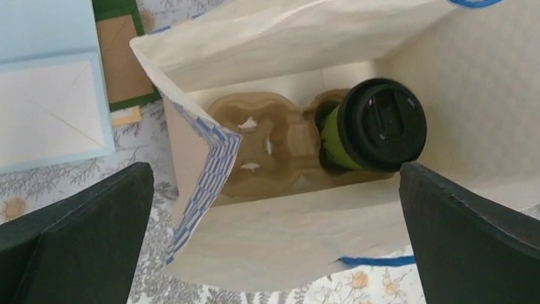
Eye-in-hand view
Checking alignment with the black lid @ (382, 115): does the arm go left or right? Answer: Right, that's it.
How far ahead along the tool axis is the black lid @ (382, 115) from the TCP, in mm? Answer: 168 millimetres from the fingertips.
